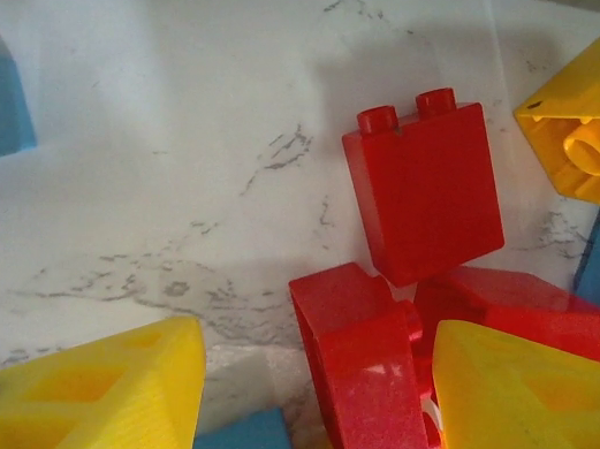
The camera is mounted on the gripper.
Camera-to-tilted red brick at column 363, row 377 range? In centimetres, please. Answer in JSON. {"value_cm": 10}
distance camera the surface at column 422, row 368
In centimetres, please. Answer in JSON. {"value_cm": 11}
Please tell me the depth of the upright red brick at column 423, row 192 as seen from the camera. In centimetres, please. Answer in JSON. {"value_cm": 11}
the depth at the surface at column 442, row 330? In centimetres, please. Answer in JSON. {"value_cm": 9}
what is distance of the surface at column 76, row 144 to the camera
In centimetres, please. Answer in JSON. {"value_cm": 10}
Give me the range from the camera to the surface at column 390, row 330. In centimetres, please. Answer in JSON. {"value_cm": 9}
